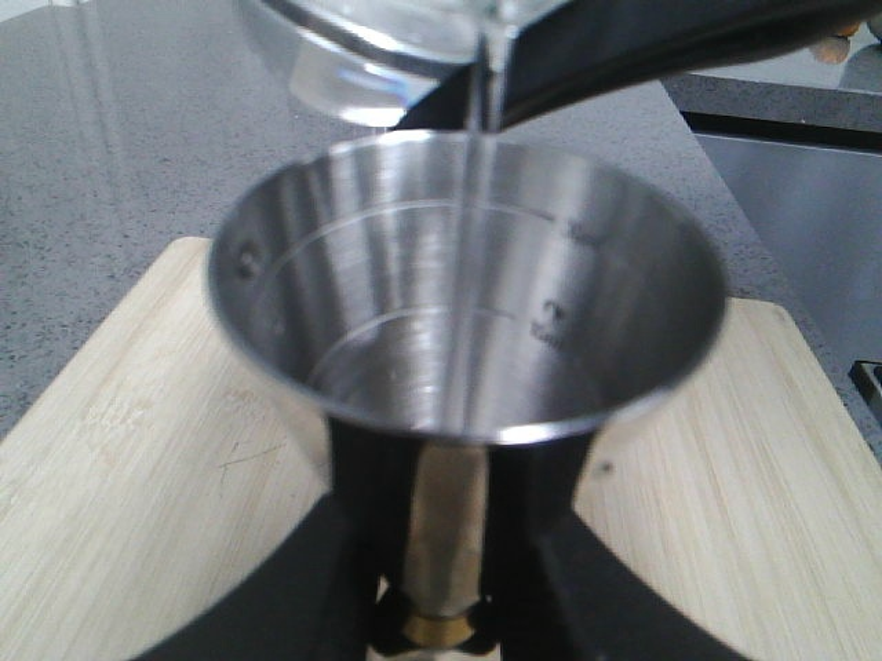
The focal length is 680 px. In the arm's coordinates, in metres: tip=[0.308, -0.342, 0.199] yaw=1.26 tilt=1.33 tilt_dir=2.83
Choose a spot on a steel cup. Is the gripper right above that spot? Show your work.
Steel cup: at (462, 296)
Where the gripper would land: (439, 496)
Offset right in the picture: about 0.001 m
Offset up in the picture: about -0.006 m (as if seen from straight overhead; perspective puts the point's pixel above the landing spot)
Picture right, in the arm's axes = (cos(yaw), sin(yaw)) = (cos(1.26), sin(1.26)) = (0.306, 0.952)
Picture up, in the arm's axes = (-sin(yaw), cos(yaw)) = (-0.952, 0.306)
Move = offset right * picture right + offset up * picture up = 0.001 * (0.306, 0.952) + (-0.006) * (-0.952, 0.306) = (0.006, -0.001) m
New position = tip + move = (0.308, -0.342) + (0.006, -0.001) = (0.314, -0.343) m
Length of the move = sqrt(0.006^2 + (-0.001)^2) = 0.006 m
Lined up (within 0.02 m)? 0.006 < 0.02, so yes
